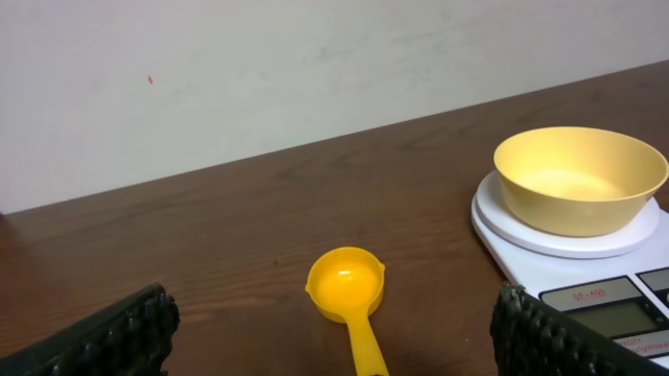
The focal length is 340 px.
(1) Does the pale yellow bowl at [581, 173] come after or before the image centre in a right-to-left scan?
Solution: before
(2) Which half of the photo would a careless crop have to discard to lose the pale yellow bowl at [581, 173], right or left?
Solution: right
